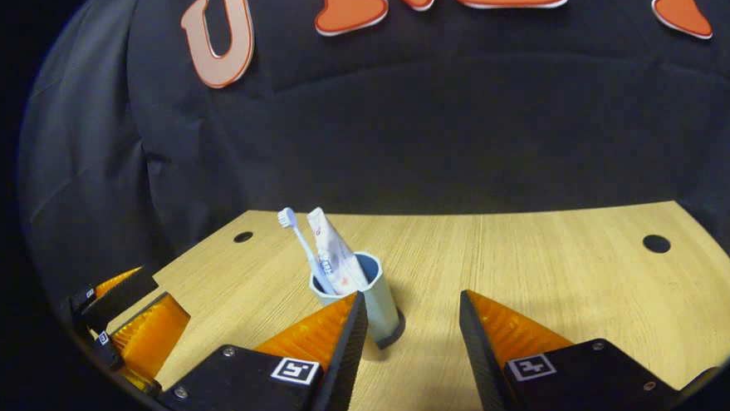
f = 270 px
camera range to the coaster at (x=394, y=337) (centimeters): 27.5
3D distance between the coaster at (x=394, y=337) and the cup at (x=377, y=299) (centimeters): 8.2
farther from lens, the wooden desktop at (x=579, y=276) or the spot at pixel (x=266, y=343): wooden desktop at (x=579, y=276)
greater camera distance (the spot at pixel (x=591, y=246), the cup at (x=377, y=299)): spot at pixel (x=591, y=246)
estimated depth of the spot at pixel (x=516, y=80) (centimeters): 27.7
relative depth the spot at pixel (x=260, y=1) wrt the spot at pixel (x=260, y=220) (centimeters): -37.0
